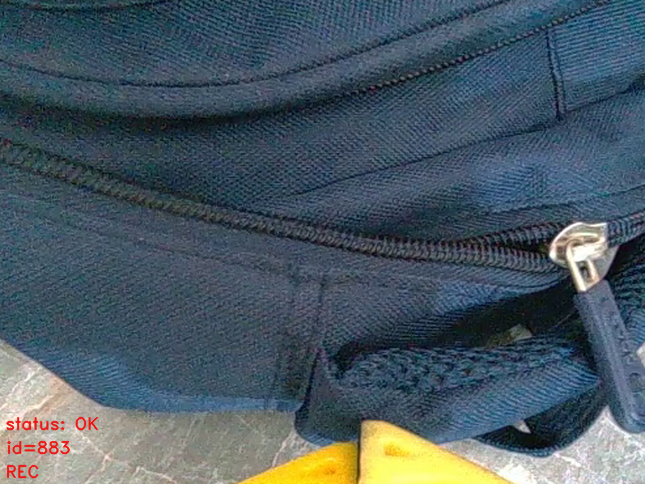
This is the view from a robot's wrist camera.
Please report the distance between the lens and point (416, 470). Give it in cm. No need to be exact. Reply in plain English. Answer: It's 7 centimetres away.
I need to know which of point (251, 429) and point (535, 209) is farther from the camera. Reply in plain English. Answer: Point (251, 429).
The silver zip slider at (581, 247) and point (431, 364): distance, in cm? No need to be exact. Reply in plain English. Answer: I get 4 centimetres.
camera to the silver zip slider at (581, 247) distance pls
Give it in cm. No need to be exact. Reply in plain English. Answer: Approximately 11 centimetres.
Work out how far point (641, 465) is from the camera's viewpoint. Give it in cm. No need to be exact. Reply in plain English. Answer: 16 centimetres from the camera.
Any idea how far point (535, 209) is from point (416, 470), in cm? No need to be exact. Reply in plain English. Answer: About 6 centimetres apart.
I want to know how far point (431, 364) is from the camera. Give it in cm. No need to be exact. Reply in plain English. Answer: About 11 centimetres from the camera.
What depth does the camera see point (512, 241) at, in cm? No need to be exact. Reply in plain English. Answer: Depth: 11 centimetres.
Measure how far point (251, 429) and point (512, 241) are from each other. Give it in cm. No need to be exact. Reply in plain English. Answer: Estimated: 8 centimetres.
